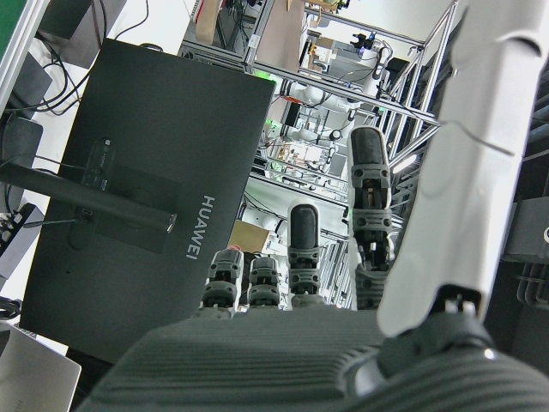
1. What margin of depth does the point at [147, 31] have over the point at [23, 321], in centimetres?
31.5 cm
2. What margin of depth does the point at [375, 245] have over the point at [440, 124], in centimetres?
9.3 cm
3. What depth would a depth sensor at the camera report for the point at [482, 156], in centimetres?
7.8 cm
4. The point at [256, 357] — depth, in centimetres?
8.1 cm
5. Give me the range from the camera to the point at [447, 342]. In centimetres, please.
7.0 cm
